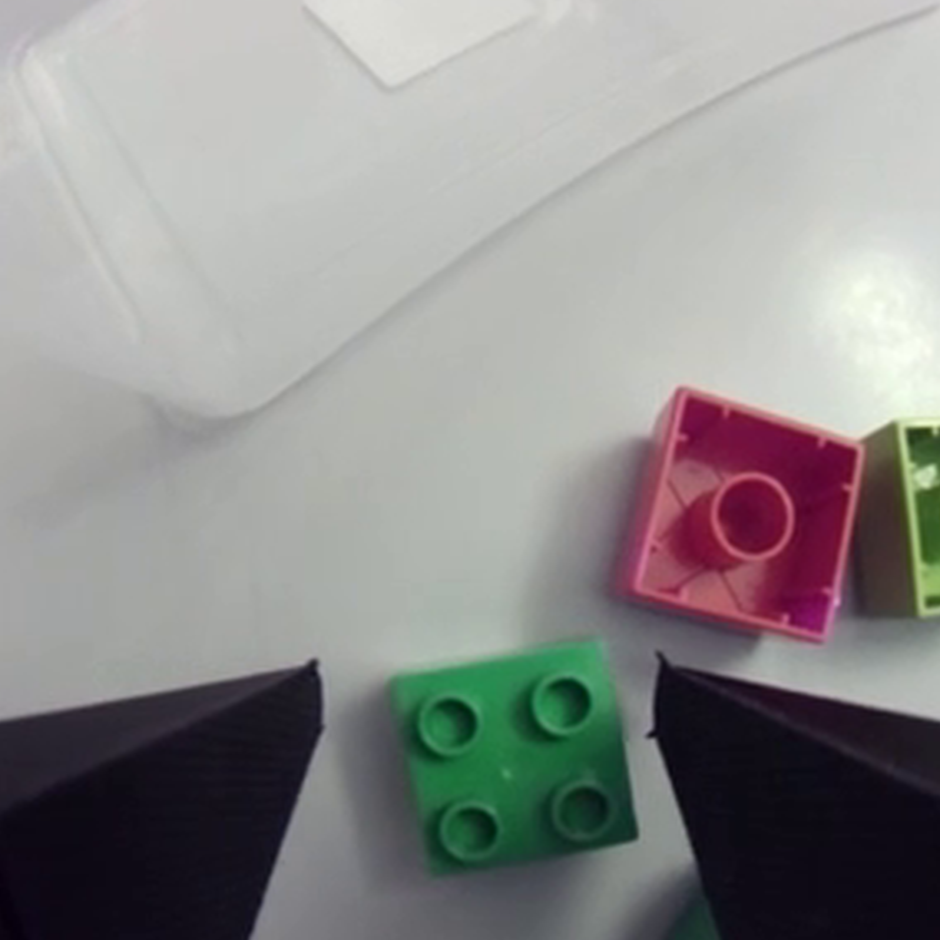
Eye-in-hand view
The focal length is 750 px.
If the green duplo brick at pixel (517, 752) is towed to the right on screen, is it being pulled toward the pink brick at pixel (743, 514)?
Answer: yes
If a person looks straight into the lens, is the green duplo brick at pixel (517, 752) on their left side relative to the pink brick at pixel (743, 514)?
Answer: no
